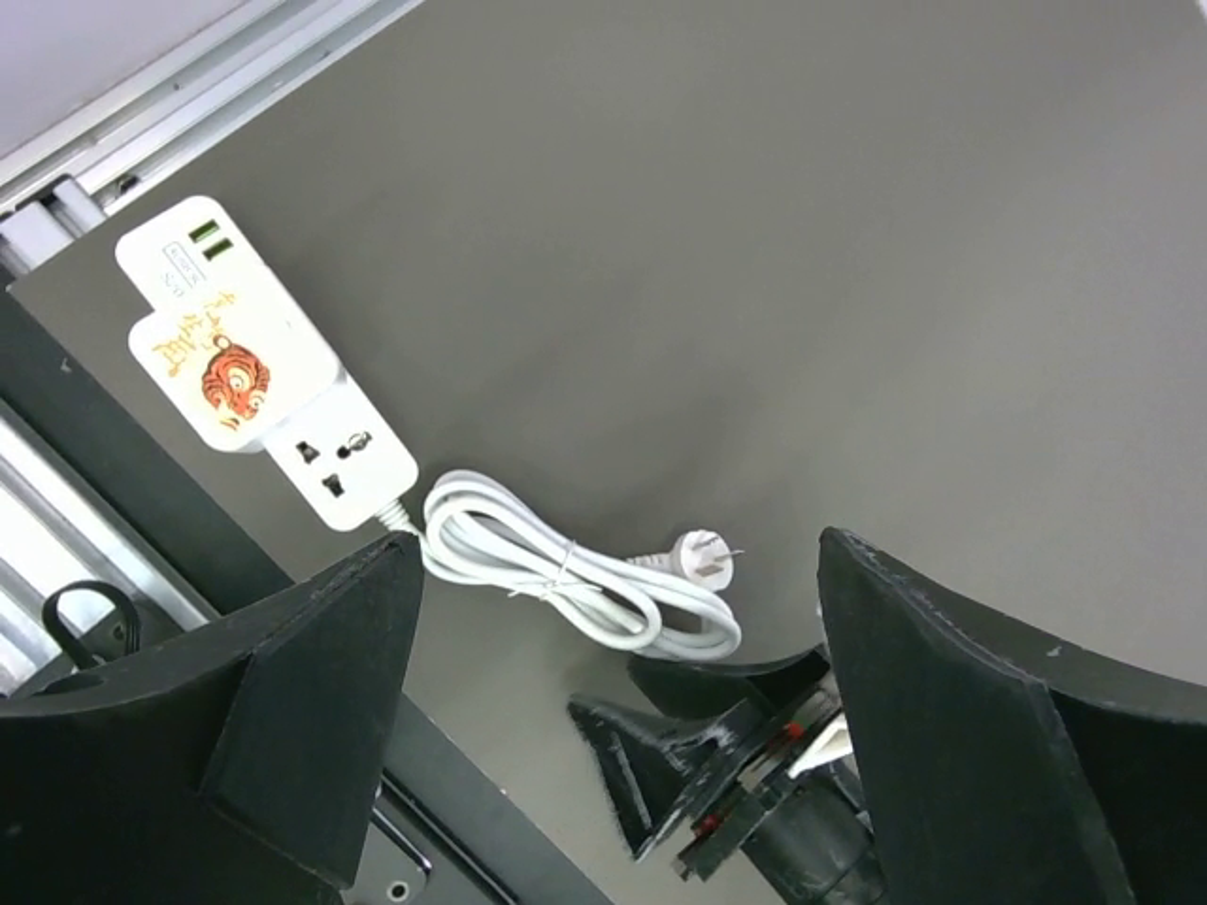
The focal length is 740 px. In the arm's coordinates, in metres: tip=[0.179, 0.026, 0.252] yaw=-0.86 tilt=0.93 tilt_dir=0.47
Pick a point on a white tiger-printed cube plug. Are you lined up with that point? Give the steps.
White tiger-printed cube plug: pixel (232, 349)
Going straight down, the gripper lands at: (483, 504)
Offset right in the image ~ -0.100 m
Offset up in the image ~ 0.061 m
Image right, in the arm's axes = (cos(yaw), sin(yaw)) = (cos(-0.86), sin(-0.86)) = (0.652, -0.758)
Image up, in the arm's axes = (-sin(yaw), cos(yaw)) = (0.758, 0.652)
Move = offset right * image right + offset up * image up = -0.100 * (0.652, -0.758) + 0.061 * (0.758, 0.652) = (-0.019, 0.116) m
Goal = tip + move = (0.179, 0.026) + (-0.019, 0.116) = (0.160, 0.142) m
Distance to move = sqrt((-0.019)**2 + 0.116**2) = 0.118 m
Lined up (within 0.02 m)? 0.118 >= 0.02, so no
